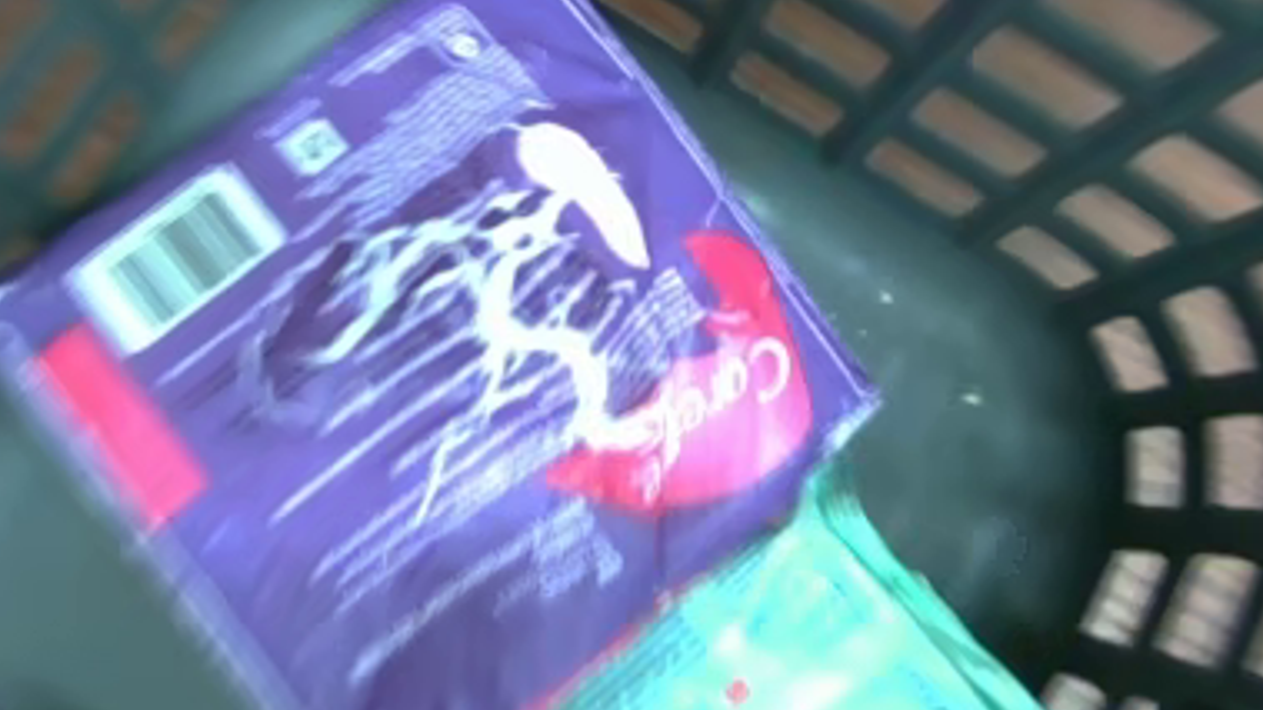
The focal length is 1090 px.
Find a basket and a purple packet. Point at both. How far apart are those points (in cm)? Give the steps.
Basket: at (1128, 41), depth ~ 17.2 cm
Purple packet: at (424, 358), depth ~ 18.5 cm
Difference in the image plane ~ 12.4 cm
Depth difference = 18.5 - 17.2 = 1.3 cm
Total distance = sqrt(difference in the image plane**2 + depth difference**2) = sqrt(12.4**2 + 1.3**2) = 12.5 cm
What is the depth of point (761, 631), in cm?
21.7
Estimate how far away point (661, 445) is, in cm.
18.7
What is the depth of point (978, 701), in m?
0.214
